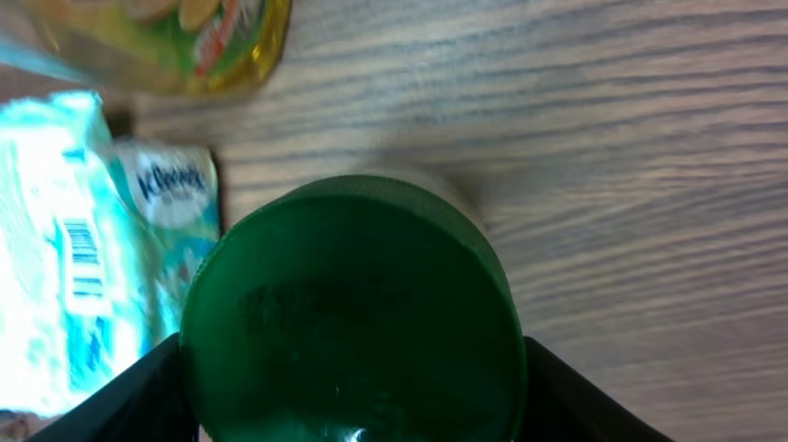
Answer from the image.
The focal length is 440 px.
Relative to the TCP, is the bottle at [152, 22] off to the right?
no
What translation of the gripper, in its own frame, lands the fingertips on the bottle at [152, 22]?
left by 45 millimetres; up by 66 millimetres; forward by 28 millimetres
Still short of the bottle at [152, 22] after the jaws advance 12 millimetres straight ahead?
yes
